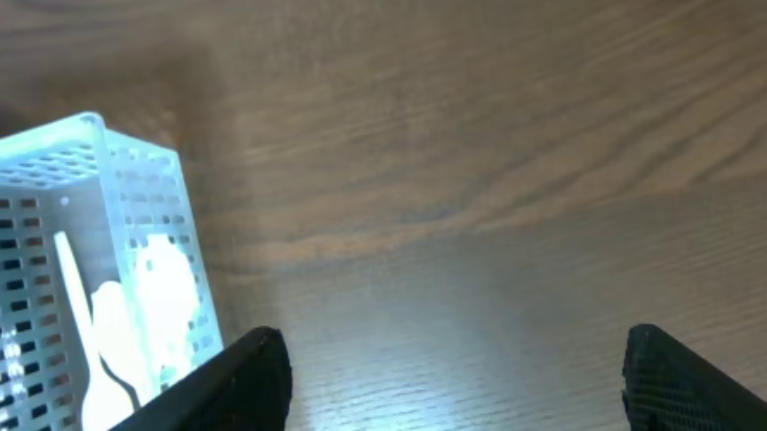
Do you know how far the fingertips are from the white spoon at pixel <109, 407>, in mm?
~378 mm.
